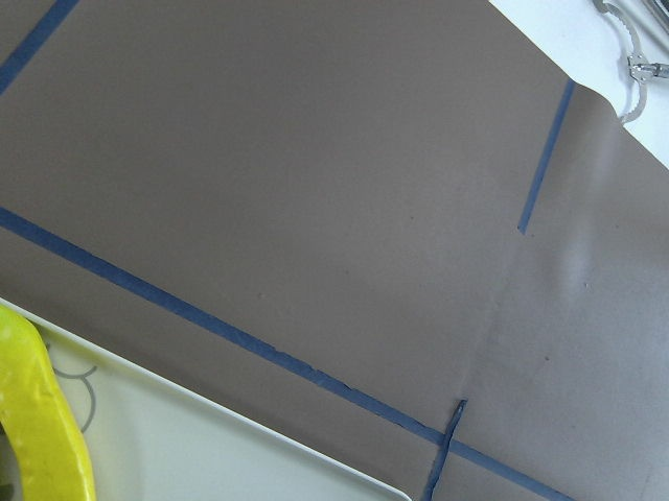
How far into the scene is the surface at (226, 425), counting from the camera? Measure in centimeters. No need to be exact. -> 32
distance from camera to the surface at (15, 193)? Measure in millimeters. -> 288
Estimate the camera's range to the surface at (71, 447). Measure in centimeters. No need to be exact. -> 25
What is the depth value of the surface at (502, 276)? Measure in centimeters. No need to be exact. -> 44
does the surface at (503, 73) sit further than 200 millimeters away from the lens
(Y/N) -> Y
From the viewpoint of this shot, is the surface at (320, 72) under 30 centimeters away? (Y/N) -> N
